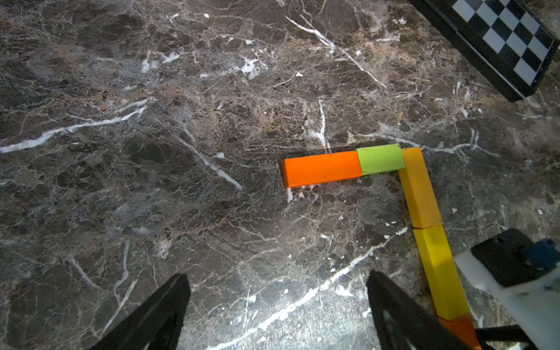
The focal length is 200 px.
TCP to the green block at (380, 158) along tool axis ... 0.15 metres
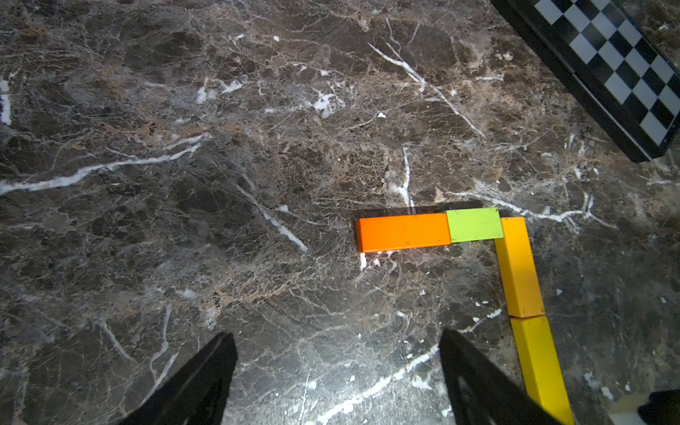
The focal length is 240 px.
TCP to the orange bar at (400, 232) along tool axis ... 0.12 metres
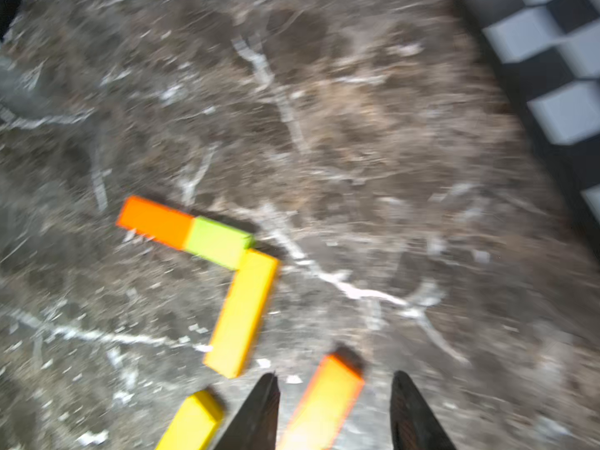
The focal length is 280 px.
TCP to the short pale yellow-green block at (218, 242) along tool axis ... 0.15 metres
